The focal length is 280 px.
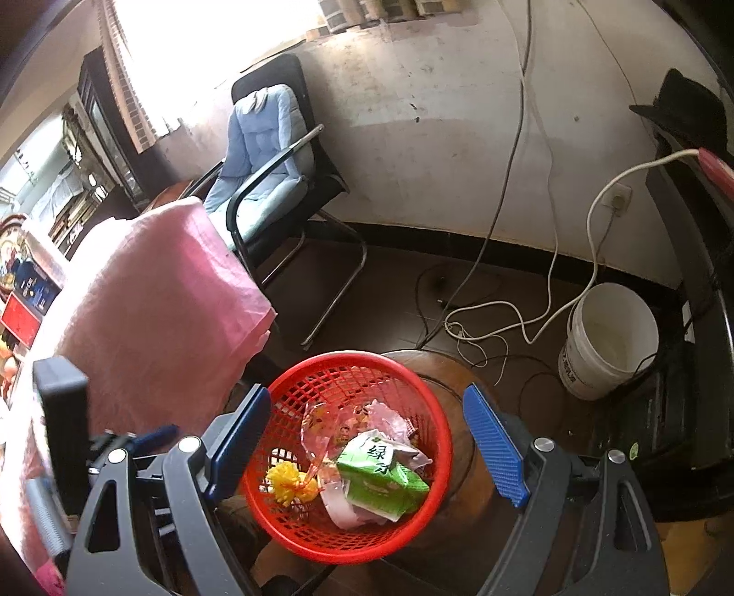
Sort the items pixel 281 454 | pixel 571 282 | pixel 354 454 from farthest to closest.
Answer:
pixel 571 282 > pixel 281 454 > pixel 354 454

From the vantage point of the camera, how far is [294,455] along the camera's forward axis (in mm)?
305

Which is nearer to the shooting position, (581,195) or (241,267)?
(241,267)

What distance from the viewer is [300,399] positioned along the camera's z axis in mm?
310

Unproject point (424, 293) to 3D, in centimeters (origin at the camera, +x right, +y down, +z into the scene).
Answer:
(20.4, -7.1, 102.9)

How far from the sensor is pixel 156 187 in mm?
1406

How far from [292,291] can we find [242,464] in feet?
3.925

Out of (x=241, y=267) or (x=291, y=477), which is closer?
(x=291, y=477)

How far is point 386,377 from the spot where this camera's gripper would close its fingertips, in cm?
16.2

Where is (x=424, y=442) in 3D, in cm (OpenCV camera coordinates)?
(6.1, 14.4, 28.4)

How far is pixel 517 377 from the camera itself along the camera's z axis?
0.746 m

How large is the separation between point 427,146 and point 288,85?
1.537 ft

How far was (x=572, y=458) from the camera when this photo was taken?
64 millimetres

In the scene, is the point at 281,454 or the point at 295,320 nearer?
the point at 281,454

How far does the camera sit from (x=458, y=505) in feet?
1.007

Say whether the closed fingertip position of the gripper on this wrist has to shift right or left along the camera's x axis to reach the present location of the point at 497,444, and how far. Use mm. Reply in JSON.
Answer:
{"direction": "right", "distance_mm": 42}

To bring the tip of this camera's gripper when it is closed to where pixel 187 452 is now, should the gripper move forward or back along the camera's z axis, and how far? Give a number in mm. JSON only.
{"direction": "back", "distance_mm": 67}

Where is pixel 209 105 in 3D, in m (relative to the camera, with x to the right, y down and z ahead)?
(-0.720, -0.934, 0.864)

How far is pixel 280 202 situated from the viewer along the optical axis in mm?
722

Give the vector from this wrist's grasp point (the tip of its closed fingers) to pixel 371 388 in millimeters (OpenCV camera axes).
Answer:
(2, 50, 185)

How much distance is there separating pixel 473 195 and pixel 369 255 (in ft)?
1.787

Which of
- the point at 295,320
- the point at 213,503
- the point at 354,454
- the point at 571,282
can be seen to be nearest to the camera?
the point at 213,503

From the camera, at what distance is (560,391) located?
0.670 m

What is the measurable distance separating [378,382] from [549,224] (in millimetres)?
794

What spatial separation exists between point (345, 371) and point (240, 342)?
14.3 cm

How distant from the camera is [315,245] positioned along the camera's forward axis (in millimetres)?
1377

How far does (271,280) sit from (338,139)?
740 mm
